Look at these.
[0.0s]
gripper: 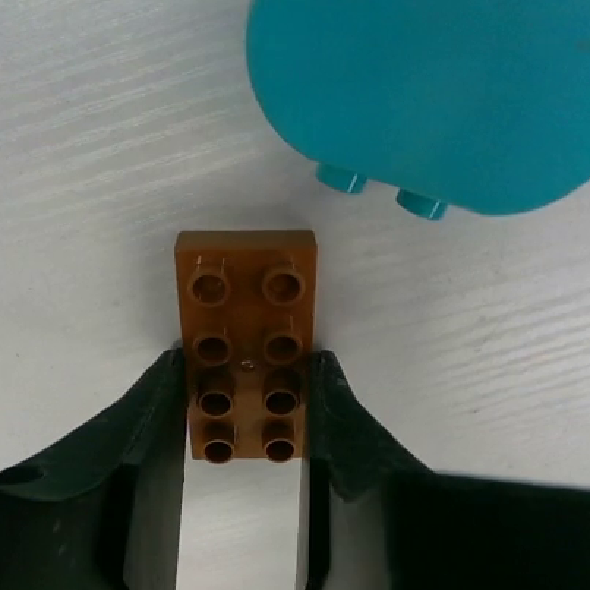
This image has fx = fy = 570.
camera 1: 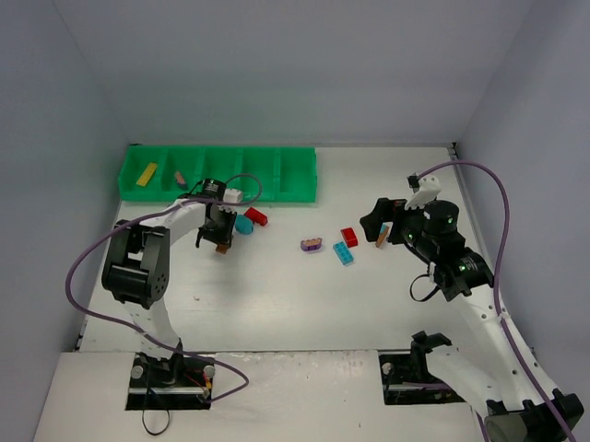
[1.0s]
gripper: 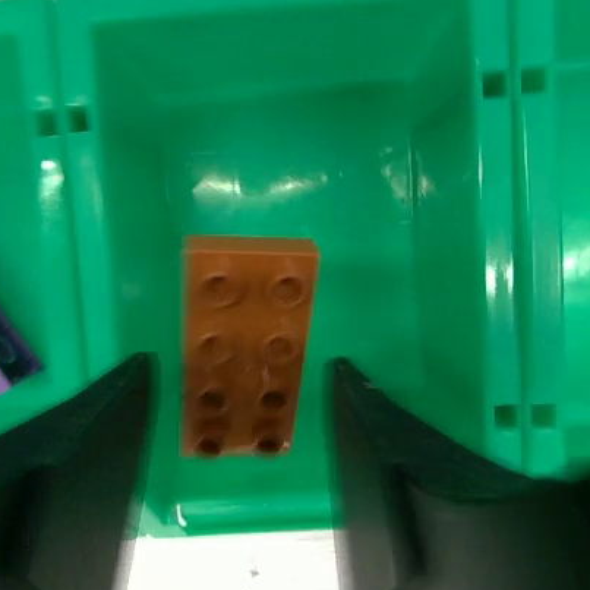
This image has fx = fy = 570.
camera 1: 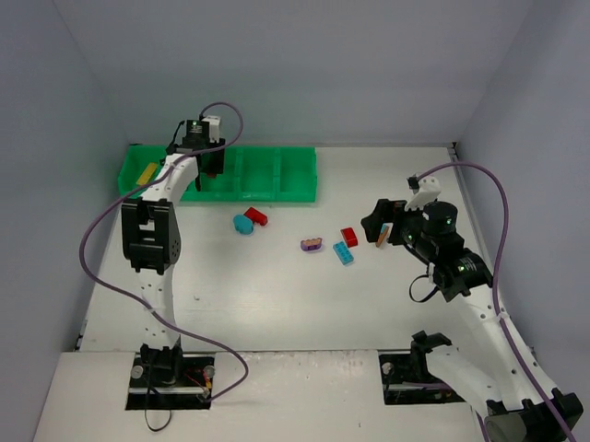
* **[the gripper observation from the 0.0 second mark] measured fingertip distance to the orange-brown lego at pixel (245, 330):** 1.8 cm
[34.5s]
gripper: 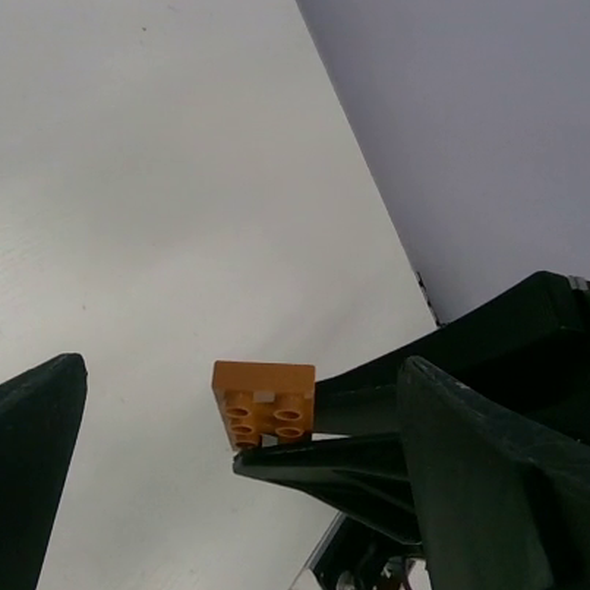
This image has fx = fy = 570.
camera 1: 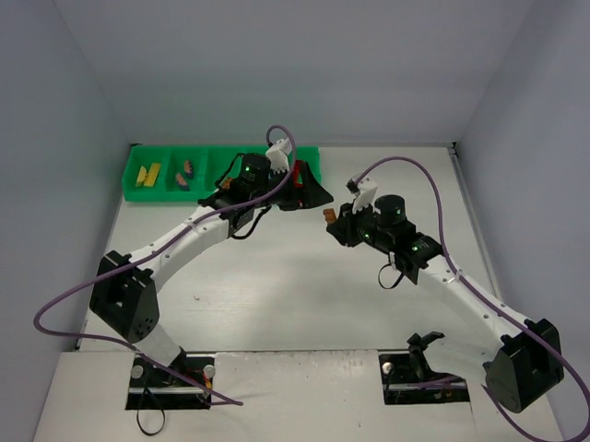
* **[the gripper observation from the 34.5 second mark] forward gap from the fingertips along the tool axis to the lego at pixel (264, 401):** 0.8 cm
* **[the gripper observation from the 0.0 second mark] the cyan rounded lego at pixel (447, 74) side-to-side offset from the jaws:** 3.4 cm right
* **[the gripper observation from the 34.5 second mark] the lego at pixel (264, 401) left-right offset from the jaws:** 0.8 cm right
